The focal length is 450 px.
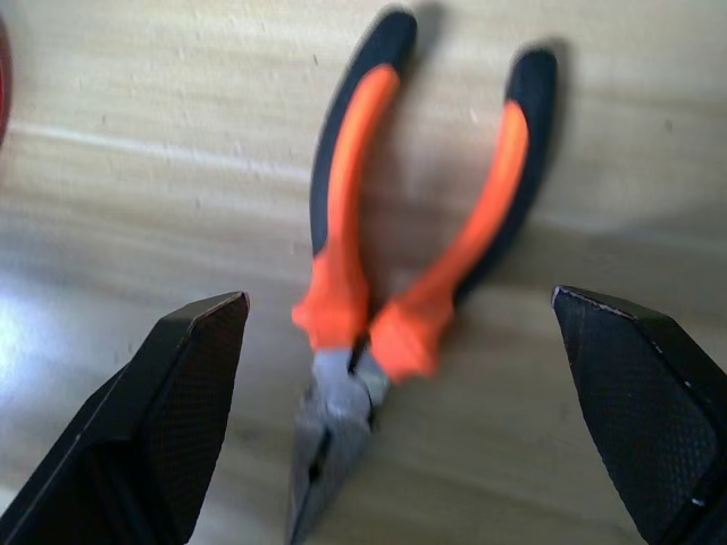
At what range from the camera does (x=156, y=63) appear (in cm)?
15.0

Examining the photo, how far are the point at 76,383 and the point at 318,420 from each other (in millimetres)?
102

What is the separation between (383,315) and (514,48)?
0.08 m

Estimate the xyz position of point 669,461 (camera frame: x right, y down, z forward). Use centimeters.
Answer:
(4.5, 2.8, 6.4)

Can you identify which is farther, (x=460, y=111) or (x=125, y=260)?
(x=125, y=260)

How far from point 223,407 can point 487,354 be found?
0.249 feet

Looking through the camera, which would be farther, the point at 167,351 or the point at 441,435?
the point at 441,435

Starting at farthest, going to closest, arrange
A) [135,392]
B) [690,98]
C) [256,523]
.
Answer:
1. [256,523]
2. [690,98]
3. [135,392]

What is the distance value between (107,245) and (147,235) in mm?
18

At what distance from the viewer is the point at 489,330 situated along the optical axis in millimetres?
127

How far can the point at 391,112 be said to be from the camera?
130mm

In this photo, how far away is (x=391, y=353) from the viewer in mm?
120

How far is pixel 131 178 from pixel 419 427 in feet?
0.42

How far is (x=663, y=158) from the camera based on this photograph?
4.58 inches

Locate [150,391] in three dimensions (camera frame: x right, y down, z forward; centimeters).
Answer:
(-2.9, 1.7, 6.2)

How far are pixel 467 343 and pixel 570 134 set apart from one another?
0.06 m

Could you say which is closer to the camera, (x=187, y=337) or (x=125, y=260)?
(x=187, y=337)

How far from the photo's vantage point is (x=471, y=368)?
0.13m

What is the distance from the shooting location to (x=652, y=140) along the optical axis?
11.7 centimetres

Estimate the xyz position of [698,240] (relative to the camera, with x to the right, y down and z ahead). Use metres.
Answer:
(0.089, -0.008, 0.116)

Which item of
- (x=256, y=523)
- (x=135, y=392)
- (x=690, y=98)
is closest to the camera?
(x=135, y=392)

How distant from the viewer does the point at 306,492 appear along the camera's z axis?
0.449ft

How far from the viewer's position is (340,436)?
0.13 meters
